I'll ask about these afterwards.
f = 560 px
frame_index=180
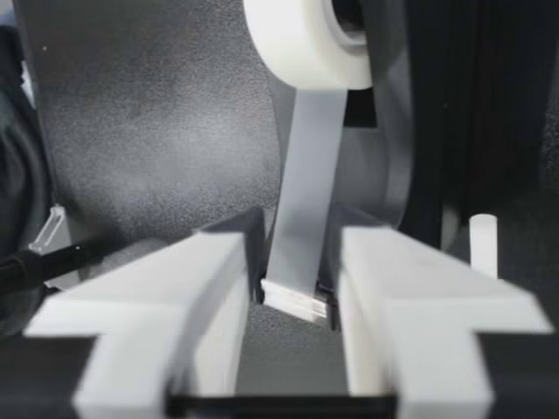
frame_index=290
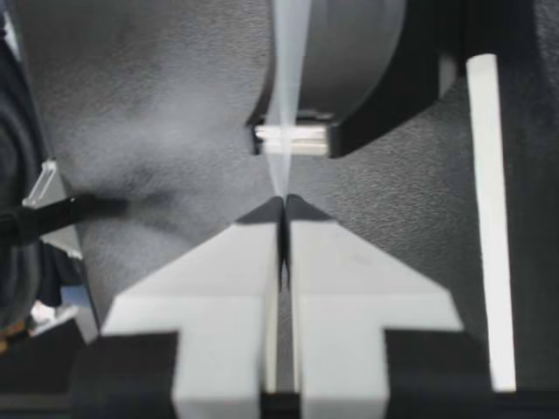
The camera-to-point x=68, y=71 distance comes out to 13.3 in.
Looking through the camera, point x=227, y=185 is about 10.9 in away.
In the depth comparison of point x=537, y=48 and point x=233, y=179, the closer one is point x=537, y=48.
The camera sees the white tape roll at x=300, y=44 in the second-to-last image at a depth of 5.2 in.
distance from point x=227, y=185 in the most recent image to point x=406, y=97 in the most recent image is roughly 5.4 in
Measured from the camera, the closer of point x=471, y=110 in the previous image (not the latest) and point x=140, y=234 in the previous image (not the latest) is point x=471, y=110 in the previous image (not the latest).
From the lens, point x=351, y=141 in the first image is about 6.1 in away.
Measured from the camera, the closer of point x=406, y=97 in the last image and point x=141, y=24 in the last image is point x=406, y=97 in the last image.
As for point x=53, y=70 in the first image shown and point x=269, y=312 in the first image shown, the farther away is point x=53, y=70 in the first image shown.
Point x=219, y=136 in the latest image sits 10.6 in from the camera.
